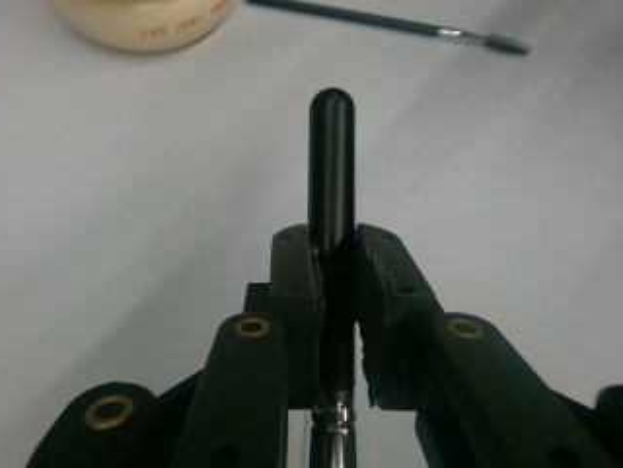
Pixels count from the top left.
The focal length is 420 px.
- farthest of the surface at 337,141 and the surface at 390,433: surface at 390,433
- farthest of the black makeup brush at pixel 333,156 and the surface at 261,168: surface at 261,168
- the surface at 84,363 distance from viewpoint (mm): 167
- depth at the surface at 394,190 (mm): 212
- the surface at 84,338 range from camera (mm): 170
- depth reading for the surface at 283,119 (mm): 216
- point-to-point distance the surface at 337,141–the black makeup brush at pixel 333,156 (mm): 3
